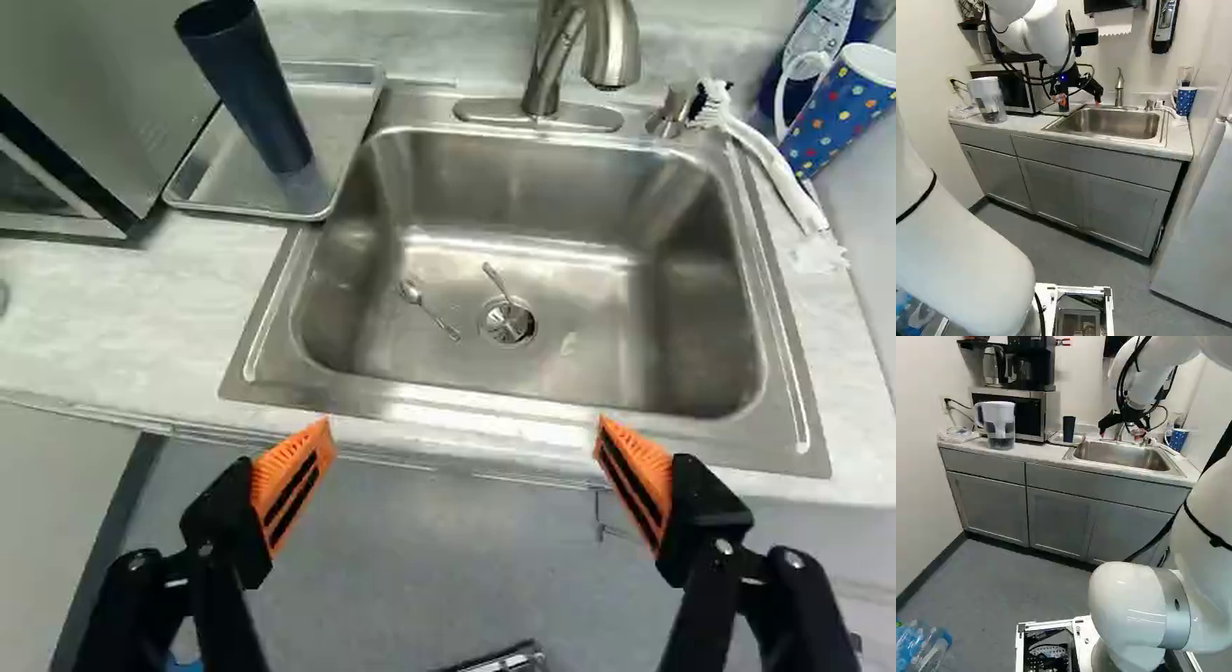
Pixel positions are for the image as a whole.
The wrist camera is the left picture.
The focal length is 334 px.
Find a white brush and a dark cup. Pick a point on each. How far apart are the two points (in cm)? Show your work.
White brush: pixel (779, 176), depth ≈ 44.8 cm
Dark cup: pixel (250, 92), depth ≈ 37.5 cm
Offset across the image ≈ 68.4 cm
Depth offset = 44.8 - 37.5 = 7.3 cm
Distance = √(offset across the image² + depth offset²) = √(68.4² + 7.3²) = 68.8 cm
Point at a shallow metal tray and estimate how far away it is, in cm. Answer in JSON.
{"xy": [225, 199], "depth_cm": 46.3}
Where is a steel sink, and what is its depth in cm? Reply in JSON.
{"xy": [659, 328], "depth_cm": 56.1}
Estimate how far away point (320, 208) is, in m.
0.445
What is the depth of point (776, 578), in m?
0.096
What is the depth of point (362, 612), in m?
0.998
